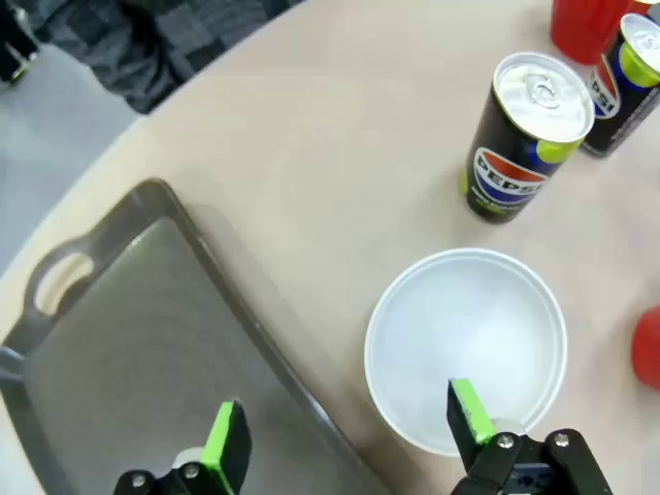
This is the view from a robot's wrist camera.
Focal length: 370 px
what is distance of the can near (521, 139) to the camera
Roughly 16 centimetres.
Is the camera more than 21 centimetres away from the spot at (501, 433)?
No.
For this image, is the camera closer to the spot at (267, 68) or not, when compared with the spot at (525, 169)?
No.
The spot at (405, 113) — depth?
Roughly 28 centimetres.
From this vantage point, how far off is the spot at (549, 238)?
Roughly 25 centimetres.
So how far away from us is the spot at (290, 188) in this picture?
Roughly 27 centimetres.
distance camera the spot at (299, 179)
Roughly 27 centimetres.
